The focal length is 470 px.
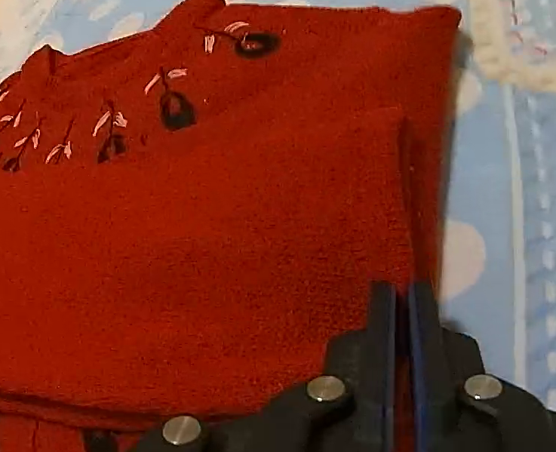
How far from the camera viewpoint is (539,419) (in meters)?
0.064

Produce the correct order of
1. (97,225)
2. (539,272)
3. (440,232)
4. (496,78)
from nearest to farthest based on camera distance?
(539,272)
(440,232)
(496,78)
(97,225)

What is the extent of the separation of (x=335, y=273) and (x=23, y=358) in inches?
5.65

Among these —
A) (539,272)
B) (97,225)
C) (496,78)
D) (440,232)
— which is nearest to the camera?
(539,272)

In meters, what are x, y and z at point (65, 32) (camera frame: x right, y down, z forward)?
(-0.193, -0.154, 0.346)

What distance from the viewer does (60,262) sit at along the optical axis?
0.195 m

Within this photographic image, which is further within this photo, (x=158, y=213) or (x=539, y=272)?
(x=158, y=213)

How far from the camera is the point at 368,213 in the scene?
143mm

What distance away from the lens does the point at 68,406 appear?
0.524 feet

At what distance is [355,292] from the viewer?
13.5 centimetres

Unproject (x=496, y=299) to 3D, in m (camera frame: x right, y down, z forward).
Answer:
(0.066, 0.024, 0.130)

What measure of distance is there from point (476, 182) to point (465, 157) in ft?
0.038

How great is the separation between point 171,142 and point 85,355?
102mm

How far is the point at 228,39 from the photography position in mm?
236

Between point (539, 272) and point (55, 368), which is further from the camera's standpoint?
point (55, 368)

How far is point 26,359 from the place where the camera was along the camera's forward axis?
17.5 cm

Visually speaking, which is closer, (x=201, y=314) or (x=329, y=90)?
(x=201, y=314)

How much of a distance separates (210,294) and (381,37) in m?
0.126

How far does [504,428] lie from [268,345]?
0.277 feet

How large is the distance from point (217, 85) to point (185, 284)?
107mm

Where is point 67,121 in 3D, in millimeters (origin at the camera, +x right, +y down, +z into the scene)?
(-134, -59, 263)

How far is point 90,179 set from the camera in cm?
21.6

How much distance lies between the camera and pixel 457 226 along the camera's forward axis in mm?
147
